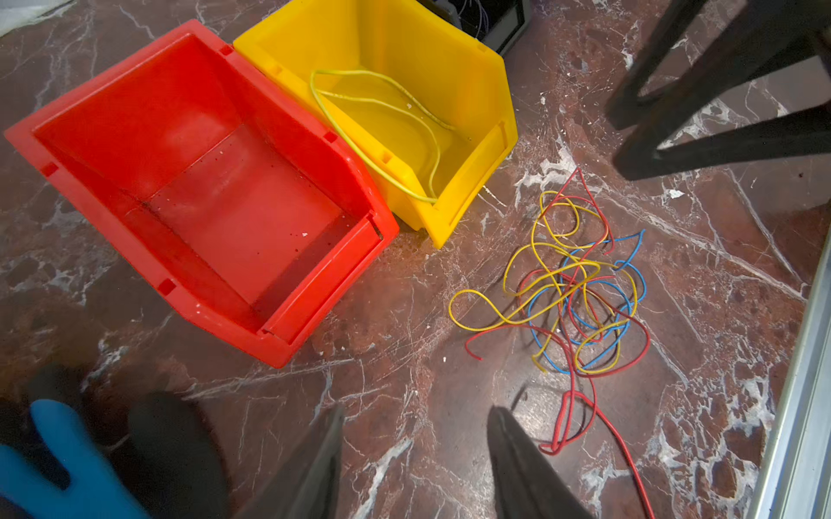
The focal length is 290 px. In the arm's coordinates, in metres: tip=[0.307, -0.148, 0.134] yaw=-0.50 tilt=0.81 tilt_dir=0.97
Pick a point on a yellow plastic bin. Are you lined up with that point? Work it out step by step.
Yellow plastic bin: pixel (449, 67)
Spot straight below the gripper: (397, 392)
Offset right in the image ≈ 0.035 m
Offset up in the image ≈ 0.226 m
Image right, in the arm's axes = (cos(yaw), sin(yaw)) = (cos(-0.50), sin(-0.50)) = (0.878, -0.479)
Image up, in the arm's axes = (-sin(yaw), cos(yaw)) = (0.479, 0.878)
Move = offset right × image right + offset up × image up = 0.035 × (0.878, -0.479) + 0.226 × (0.479, 0.878) = (0.139, 0.182) m
New position = tip + move = (0.307, -0.148) + (0.139, 0.182) = (0.446, 0.034) m
Length of the move = √(0.139² + 0.182²) = 0.229 m
Lined up (within 0.02 m)? 0.229 ≥ 0.02, so no
